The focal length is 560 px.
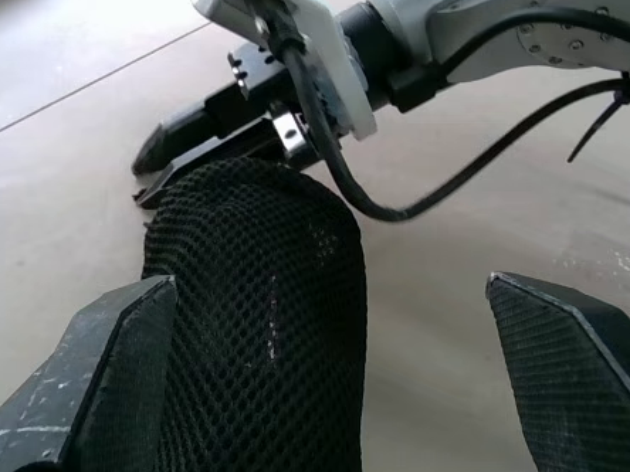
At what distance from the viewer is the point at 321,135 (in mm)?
201

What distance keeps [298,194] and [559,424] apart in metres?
0.140

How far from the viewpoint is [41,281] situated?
0.211 meters

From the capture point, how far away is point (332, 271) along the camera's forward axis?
0.645ft

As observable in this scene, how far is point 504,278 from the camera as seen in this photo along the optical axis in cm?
10.3

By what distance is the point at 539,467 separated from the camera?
0.084 meters

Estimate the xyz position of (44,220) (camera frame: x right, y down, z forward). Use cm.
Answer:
(-11.4, -0.7, 23.5)

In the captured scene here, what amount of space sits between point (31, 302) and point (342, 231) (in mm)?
117

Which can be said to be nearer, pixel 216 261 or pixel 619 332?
pixel 619 332

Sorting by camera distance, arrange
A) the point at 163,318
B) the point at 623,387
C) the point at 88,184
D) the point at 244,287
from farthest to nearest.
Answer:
the point at 88,184 → the point at 244,287 → the point at 163,318 → the point at 623,387

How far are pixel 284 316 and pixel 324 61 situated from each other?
0.103 metres

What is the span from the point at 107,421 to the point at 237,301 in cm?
11.2

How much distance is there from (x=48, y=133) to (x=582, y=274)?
273mm

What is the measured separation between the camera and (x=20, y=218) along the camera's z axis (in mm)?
232

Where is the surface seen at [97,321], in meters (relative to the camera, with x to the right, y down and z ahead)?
(-0.029, 0.011, 0.074)

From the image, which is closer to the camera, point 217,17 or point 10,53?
point 217,17

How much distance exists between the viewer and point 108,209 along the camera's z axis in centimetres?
24.8

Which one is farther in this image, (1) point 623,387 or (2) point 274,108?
(2) point 274,108

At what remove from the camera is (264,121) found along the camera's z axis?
250 millimetres

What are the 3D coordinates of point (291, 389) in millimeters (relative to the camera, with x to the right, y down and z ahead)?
(-6, 42, 156)

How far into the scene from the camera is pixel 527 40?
0.778 feet

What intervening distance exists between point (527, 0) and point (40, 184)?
21.6 centimetres

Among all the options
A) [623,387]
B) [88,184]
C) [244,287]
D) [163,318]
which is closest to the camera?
[623,387]
